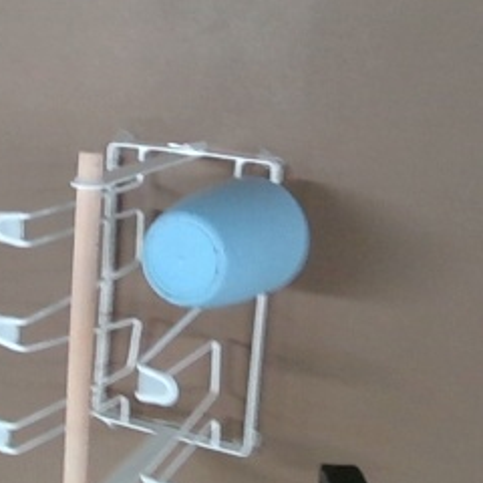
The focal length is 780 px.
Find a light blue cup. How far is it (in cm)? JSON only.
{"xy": [226, 246], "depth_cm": 42.1}
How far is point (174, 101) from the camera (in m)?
0.587
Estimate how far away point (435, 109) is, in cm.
51.2
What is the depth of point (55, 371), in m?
0.670
